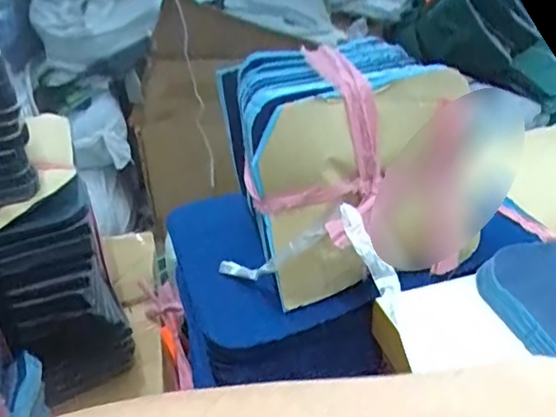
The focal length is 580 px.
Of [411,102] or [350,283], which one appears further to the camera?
[350,283]

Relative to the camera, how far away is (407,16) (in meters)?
1.866

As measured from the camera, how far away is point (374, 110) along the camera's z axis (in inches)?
16.70

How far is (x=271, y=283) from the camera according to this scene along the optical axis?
471 mm

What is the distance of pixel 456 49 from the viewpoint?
166.6 cm

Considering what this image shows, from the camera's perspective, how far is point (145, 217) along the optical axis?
2020 millimetres

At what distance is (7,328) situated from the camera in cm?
62.8

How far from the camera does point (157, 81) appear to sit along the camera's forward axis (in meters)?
1.438

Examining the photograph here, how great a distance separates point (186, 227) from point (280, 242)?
166mm

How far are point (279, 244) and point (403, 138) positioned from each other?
125 millimetres

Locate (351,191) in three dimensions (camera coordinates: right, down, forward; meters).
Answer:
(0.054, -0.012, 0.430)

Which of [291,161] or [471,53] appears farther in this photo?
[471,53]

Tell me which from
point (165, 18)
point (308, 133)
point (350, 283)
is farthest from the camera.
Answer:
point (165, 18)

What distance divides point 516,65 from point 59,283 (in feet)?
5.080

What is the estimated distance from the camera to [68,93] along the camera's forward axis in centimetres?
140.1

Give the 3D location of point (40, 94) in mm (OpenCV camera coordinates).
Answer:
(-545, -261, 1338)

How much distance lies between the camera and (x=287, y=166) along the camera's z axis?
1.390 feet

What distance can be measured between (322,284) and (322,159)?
102 mm

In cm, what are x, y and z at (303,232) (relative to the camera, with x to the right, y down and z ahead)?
(1.9, 1.8, 42.6)

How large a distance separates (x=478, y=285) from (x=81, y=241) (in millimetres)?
393

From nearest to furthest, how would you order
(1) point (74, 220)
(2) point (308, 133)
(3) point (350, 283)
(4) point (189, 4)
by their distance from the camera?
(2) point (308, 133)
(3) point (350, 283)
(1) point (74, 220)
(4) point (189, 4)

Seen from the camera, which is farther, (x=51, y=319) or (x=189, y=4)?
(x=189, y=4)

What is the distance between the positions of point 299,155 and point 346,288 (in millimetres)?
124
